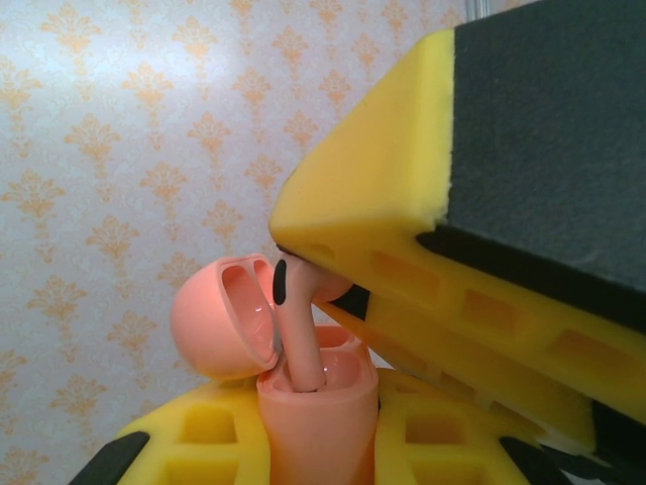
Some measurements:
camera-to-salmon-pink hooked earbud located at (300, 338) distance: 6.6 centimeters.
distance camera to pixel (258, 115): 58.0 centimeters.
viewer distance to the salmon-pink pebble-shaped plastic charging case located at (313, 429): 5.9 centimeters.
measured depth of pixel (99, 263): 48.9 centimeters.
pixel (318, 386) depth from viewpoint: 6.8 centimeters.
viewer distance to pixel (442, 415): 6.7 centimeters.
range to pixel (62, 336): 47.3 centimeters.
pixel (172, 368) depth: 54.0 centimeters.
